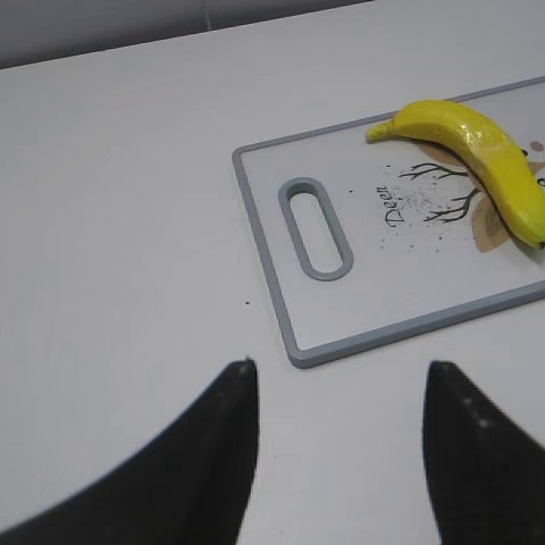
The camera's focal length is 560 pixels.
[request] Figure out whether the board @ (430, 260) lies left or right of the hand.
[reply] right
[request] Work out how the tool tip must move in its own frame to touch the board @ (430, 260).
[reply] right: 2.8 inches, down: 3.0 inches and forward: 11.3 inches
